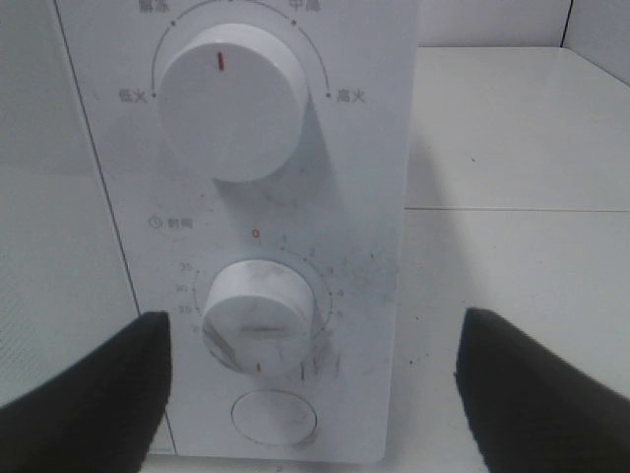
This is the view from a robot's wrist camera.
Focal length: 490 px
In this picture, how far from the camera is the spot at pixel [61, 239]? 16.5 centimetres.
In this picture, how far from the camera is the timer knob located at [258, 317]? 15.4 centimetres.
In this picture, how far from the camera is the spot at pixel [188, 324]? 18.0 centimetres.
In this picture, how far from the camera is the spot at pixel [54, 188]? 15.5 centimetres.
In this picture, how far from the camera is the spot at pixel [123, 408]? 9.2 centimetres.
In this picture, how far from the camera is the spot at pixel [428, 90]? 75.4 centimetres.
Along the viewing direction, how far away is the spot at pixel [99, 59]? 13.3 centimetres.
